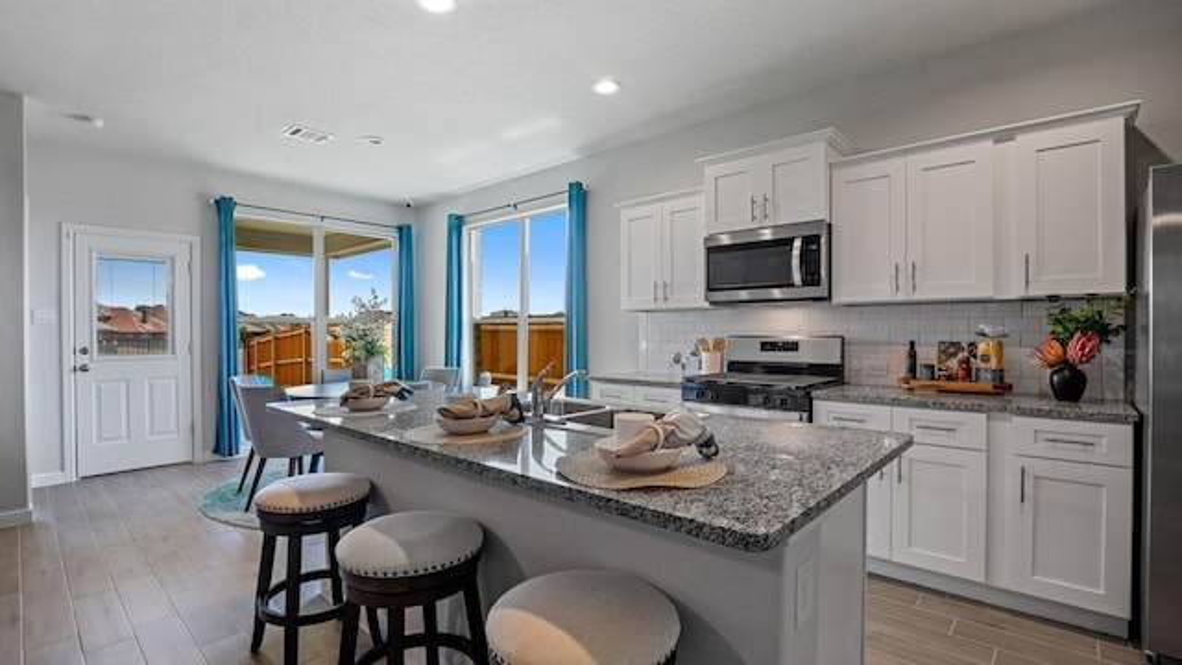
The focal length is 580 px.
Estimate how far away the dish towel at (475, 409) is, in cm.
190.4
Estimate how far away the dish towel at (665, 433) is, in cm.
138.1
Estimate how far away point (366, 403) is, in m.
2.299
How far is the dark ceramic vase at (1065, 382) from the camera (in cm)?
263.9
